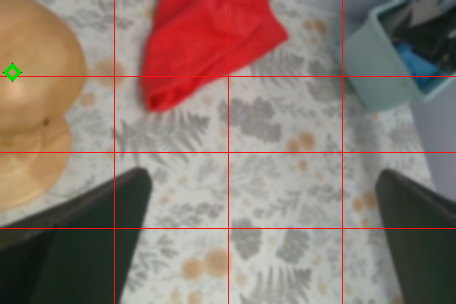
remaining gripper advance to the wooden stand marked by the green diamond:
4.5in
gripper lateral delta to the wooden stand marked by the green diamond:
Left 6.9in
